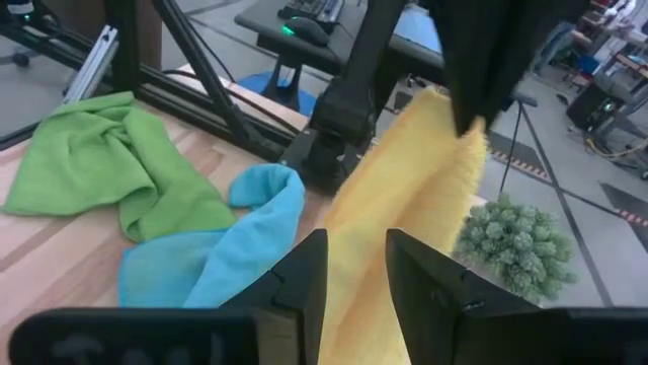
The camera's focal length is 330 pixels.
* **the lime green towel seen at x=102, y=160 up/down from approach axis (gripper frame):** 68 mm down.
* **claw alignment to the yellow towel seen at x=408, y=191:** 27 mm to the right / 0 mm up.
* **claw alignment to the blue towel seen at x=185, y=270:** 163 mm to the left / 156 mm down.
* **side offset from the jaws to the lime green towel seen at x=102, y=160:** 308 mm to the left.
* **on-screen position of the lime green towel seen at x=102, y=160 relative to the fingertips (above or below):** Above.
